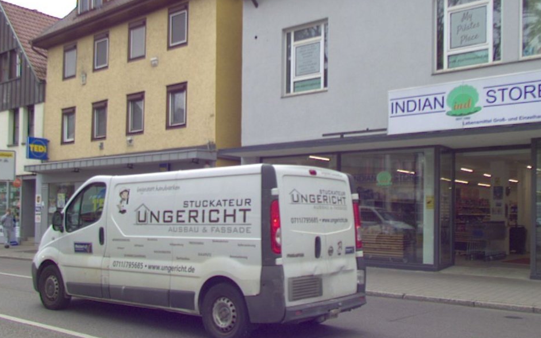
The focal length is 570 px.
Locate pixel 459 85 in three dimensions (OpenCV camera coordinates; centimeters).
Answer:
(401, -172, 1256)

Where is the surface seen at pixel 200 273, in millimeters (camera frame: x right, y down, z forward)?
(-786, 1132, 6313)

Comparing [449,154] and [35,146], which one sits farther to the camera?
[35,146]

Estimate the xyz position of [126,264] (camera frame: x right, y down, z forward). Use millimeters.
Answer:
(-1824, 1169, 7112)

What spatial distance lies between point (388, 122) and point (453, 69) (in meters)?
1.91

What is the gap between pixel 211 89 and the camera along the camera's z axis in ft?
61.0

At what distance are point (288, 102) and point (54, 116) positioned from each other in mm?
12534

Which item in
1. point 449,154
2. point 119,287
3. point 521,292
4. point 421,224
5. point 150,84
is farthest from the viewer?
point 150,84

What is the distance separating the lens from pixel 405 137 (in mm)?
13084

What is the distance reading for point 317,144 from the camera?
14.5 metres

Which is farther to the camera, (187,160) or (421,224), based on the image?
(187,160)

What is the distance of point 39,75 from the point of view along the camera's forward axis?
84.2 ft

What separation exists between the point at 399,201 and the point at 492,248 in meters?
13.8

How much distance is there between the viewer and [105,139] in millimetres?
22000

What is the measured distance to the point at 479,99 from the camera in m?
12.3

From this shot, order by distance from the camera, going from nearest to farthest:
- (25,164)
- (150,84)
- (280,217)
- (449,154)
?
(280,217) → (449,154) → (150,84) → (25,164)

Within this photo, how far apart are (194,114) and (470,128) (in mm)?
9564

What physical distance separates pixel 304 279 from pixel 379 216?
93 cm

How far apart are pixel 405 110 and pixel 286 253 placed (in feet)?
27.6

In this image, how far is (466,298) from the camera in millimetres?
9869

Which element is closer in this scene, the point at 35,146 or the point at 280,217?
the point at 280,217

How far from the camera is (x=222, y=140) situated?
1852 centimetres

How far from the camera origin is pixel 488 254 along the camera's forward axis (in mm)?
16182
